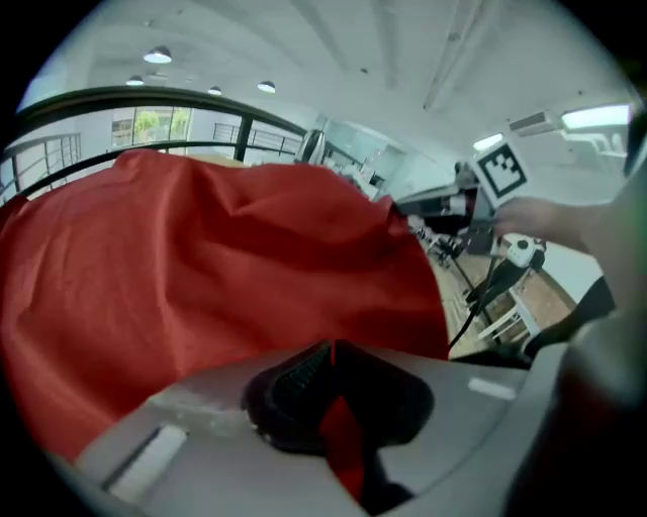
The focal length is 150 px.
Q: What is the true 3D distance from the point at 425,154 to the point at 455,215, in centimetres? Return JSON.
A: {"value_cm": 509}
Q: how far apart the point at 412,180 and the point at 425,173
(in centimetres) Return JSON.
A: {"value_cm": 42}
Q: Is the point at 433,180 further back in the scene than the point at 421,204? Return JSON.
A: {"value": true}
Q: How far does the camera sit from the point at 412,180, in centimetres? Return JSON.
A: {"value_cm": 392}
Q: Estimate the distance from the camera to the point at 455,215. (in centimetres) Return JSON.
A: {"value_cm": 18}
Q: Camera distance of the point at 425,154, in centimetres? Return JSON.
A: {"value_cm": 336}
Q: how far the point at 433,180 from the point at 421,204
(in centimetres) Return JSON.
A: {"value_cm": 489}
